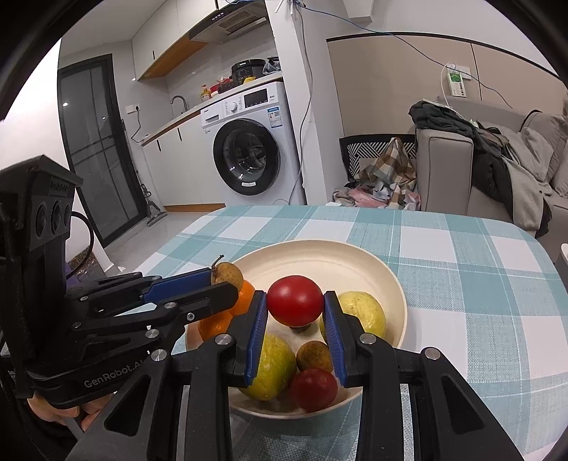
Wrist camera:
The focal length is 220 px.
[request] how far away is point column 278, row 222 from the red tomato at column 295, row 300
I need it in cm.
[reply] 30.9 centimetres
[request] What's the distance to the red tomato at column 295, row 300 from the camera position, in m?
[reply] 0.115 metres
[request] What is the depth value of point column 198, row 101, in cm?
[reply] 188.6 centimetres
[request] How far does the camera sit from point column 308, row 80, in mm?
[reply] 924 millimetres
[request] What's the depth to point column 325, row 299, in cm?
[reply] 11.6 centimetres
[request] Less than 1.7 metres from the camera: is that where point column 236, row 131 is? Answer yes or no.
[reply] yes
